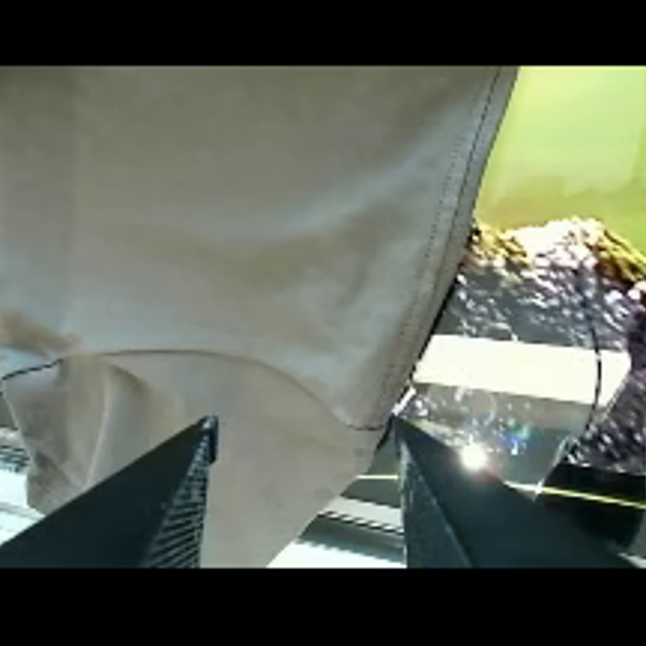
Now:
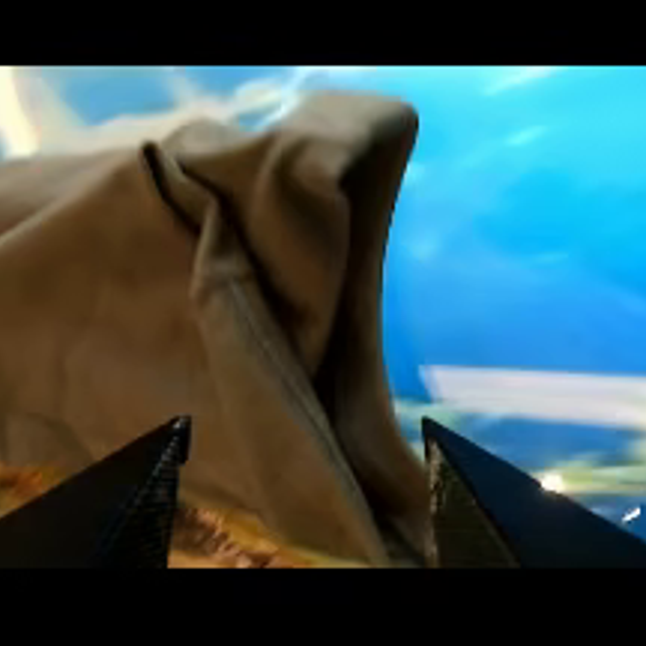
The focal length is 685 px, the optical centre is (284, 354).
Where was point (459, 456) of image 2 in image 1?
on the gripper
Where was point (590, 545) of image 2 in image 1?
on the gripper
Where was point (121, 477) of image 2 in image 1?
on the gripper
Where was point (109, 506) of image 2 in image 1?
on the gripper
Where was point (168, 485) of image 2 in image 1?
on the gripper
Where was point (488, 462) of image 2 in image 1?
on the gripper
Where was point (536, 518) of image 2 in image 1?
on the gripper
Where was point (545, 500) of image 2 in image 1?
on the gripper
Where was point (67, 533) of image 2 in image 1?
on the gripper
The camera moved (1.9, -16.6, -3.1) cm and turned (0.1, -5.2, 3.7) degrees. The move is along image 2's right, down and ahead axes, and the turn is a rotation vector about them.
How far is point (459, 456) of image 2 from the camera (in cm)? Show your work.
Match in image 1: it moves with the camera, so can't triangulate
Depth by eye ≈ 14.1 cm
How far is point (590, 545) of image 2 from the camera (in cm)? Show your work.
Match in image 1: it moves with the camera, so can't triangulate
Depth by eye ≈ 10.4 cm
